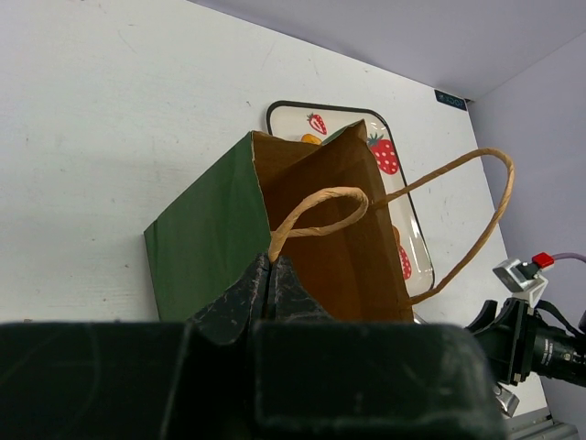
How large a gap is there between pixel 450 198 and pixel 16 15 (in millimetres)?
763

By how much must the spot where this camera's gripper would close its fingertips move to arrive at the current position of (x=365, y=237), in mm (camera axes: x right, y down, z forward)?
(65, -6, 119)

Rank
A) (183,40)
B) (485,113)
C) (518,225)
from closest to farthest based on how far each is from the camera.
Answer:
1. (183,40)
2. (518,225)
3. (485,113)

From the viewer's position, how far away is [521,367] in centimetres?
41.4

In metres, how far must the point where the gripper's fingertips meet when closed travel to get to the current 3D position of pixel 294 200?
0.165

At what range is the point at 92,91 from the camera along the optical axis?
45.6 centimetres

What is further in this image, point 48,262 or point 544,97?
point 544,97

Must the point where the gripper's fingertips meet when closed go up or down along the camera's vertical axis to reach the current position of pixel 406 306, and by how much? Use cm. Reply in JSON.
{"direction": "down", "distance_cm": 4.0}

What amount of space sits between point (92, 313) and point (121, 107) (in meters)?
0.262

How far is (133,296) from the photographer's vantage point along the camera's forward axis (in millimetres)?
408

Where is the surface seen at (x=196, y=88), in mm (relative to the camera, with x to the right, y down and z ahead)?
(-133, -200, 529)

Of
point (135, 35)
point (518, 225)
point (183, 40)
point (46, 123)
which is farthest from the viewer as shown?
point (518, 225)

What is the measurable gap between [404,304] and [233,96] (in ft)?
1.415

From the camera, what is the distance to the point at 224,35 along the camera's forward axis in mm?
584

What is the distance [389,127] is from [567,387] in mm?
624

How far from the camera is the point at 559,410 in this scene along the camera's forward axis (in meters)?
0.716

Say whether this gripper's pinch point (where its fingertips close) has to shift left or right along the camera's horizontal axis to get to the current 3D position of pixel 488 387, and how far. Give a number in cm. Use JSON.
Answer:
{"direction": "right", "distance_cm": 2.3}

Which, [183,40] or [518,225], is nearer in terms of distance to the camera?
[183,40]

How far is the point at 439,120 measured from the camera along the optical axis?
80.4 cm

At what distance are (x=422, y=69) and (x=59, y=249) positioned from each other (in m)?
0.764

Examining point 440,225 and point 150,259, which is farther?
point 440,225

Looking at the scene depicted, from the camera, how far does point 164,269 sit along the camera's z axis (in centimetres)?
36.7

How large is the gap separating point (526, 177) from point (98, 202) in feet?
2.763

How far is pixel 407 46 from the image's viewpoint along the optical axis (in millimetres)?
709

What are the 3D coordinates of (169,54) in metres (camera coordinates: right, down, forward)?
(-0.171, -0.249, 0.525)

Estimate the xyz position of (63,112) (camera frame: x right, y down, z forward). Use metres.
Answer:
(-0.271, -0.135, 0.433)

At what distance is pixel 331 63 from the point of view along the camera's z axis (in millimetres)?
687
